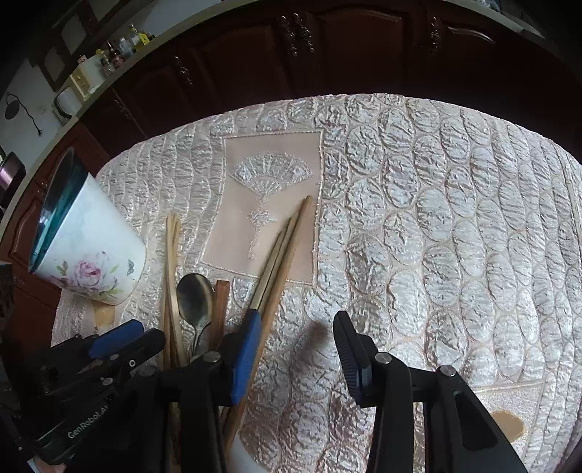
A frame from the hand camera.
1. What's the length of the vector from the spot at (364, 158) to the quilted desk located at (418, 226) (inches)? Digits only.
2.7
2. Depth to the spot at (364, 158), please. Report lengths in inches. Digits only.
6.4
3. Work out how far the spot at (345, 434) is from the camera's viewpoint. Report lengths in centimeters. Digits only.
9.8
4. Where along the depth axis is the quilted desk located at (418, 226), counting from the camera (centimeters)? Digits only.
14.7
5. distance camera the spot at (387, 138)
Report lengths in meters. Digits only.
0.154
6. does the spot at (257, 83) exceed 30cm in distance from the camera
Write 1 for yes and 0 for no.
1
